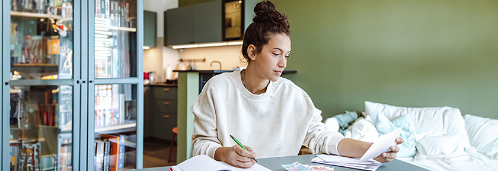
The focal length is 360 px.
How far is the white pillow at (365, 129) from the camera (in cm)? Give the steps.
Edges: (348, 133), (378, 133)
Actual span ≈ 23.6 cm
Apparent span = 378 − 348 = 30 px
Distance = focal length × actual span ÷ apparent span = 360 × 23.6 ÷ 30 = 283.2 cm
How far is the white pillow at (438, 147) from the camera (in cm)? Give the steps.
Edges: (417, 145), (464, 145)
Actual span ≈ 35.8 cm
Apparent span = 464 − 417 = 47 px
Distance = focal length × actual span ÷ apparent span = 360 × 35.8 ÷ 47 = 274.2 cm
